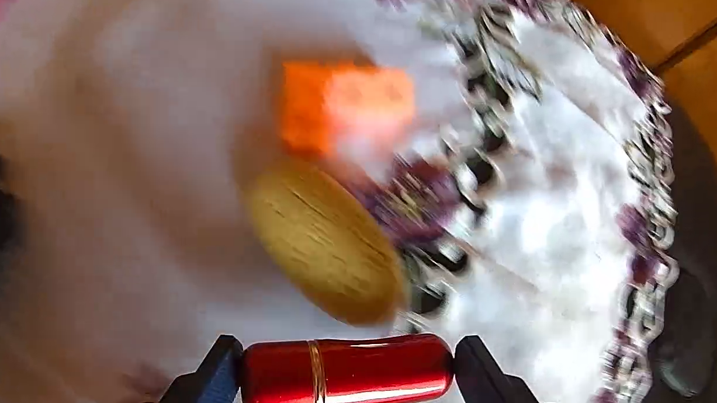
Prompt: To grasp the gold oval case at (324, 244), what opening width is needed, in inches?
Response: 1.6 in

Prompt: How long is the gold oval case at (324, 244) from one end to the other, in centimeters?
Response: 8.1 cm

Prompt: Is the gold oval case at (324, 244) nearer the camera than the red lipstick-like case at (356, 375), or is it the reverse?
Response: the red lipstick-like case

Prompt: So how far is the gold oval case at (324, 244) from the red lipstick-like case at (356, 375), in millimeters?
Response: 56 mm

